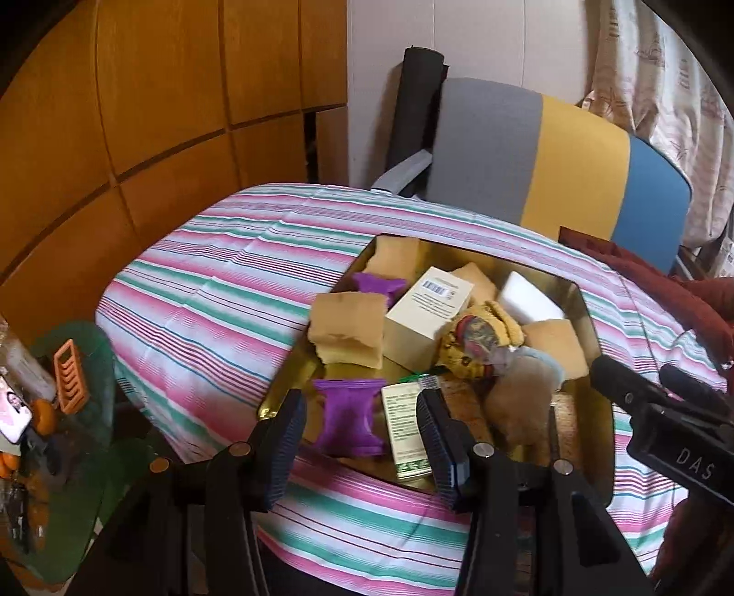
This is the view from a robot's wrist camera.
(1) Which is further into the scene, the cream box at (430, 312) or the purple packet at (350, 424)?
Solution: the cream box
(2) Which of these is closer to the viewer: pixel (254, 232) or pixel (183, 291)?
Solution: pixel (183, 291)
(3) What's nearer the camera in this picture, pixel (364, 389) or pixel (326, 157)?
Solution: pixel (364, 389)
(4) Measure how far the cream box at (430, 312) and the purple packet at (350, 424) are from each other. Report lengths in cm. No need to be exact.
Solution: 11 cm
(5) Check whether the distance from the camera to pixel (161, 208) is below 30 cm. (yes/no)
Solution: no
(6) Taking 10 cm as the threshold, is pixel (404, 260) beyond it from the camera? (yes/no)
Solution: yes
